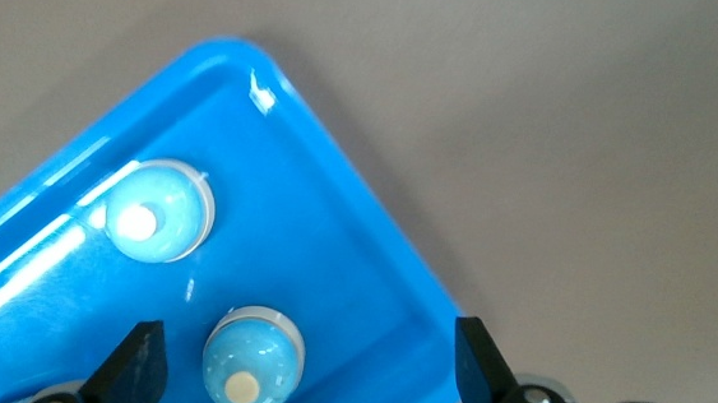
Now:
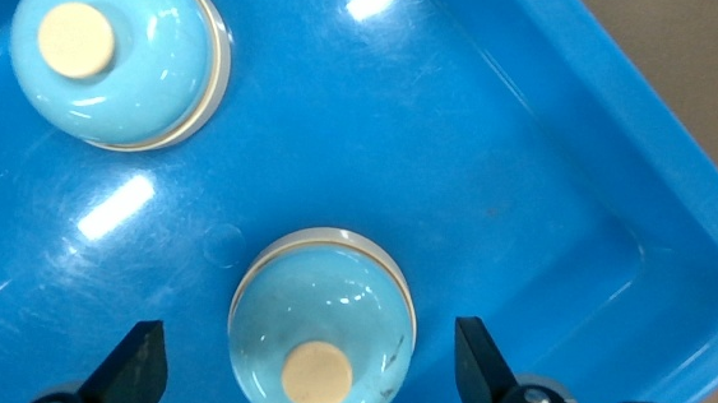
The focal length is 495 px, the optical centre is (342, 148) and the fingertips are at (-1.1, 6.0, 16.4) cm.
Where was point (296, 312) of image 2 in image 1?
[235, 356]
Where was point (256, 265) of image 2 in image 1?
[220, 326]
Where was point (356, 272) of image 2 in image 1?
[270, 336]
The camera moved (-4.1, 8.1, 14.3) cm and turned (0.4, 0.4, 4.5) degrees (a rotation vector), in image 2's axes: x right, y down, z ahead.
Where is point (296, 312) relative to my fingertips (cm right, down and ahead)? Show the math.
Same point in image 1: (235, 356)
Lens distortion: too large to triangulate
Depth by eye ≈ 14.0 cm
Right of the camera = (x - centre x) * depth / focal length = (296 - 342) * 14.0 / 495 = -1.3 cm
Down from the camera = (y - centre y) * depth / focal length = (312 - 148) * 14.0 / 495 = 4.6 cm
From the fingertips = (right, down, depth) - fingertips = (-1.3, 4.6, 14.0) - (-1.1, 6.0, 16.4) = (-0.2, -1.4, -2.4) cm
Would closing now pinch that exact spot? maybe
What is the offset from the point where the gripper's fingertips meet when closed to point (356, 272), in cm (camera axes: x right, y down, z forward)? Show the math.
Same point in image 1: (270, 336)
Lens distortion: small
With the camera's turn undone = (270, 336) rotated by (-0.4, -0.4, -4.5) degrees = (281, 345)
Parallax in x = 281 - 356 = -75 px
Pixels from centre = 281 - 342 = -61 px
Depth = (focal length * move right - pixels from centre * move ahead) / parallax = (495 * (-4.1) - (-61) * 14.3) / (-75) = (-2029.5 - (-872.3)) / (-75) = -1157.2 / (-75) = 15.4 cm
Right of the camera = (x - centre x) * depth / focal length = (356 - 342) * 15.4 / 495 = 0.4 cm
Down from the camera = (y - centre y) * depth / focal length = (272 - 148) * 15.4 / 495 = 3.9 cm
From the fingertips = (right, down, depth) - fingertips = (0.4, 3.9, 15.4) - (-1.1, 6.0, 16.4) = (1.5, -2.1, -1.0) cm
Would closing now pinch that exact spot? no
